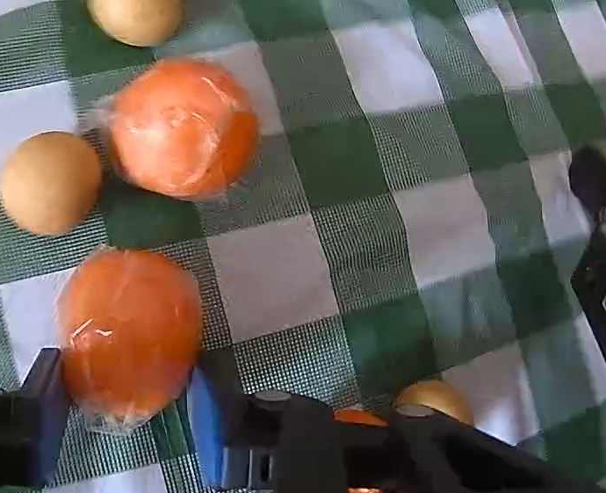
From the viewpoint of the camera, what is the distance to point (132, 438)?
16.1 cm

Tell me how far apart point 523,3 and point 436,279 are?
12.4 cm

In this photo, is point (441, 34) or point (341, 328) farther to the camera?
point (441, 34)

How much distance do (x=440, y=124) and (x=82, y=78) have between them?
116mm

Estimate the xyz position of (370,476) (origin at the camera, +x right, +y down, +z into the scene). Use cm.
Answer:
(1.2, 3.6, 10.0)

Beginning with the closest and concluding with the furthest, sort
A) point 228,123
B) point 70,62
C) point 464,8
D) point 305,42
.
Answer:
point 228,123
point 70,62
point 305,42
point 464,8

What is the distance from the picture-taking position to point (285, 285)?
0.607ft

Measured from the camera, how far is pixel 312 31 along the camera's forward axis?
8.12 inches

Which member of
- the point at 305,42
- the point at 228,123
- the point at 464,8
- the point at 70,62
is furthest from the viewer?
the point at 464,8

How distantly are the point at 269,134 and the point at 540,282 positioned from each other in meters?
0.104

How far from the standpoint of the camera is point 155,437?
163 millimetres

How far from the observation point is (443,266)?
20.2 cm

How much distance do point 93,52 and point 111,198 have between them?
46mm

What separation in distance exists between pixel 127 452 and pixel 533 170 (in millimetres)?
162

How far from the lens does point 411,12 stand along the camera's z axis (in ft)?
0.722

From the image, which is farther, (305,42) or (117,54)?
(305,42)

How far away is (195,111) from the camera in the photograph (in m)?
0.156

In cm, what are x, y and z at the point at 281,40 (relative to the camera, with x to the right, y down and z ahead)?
(-0.5, -6.5, 20.2)

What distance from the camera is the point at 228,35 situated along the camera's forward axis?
19.7 cm

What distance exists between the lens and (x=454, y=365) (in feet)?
0.640

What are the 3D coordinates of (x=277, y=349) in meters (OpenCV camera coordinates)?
(-0.007, 0.028, 0.180)

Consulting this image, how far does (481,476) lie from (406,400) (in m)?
0.083

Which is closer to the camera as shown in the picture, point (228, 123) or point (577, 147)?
point (228, 123)
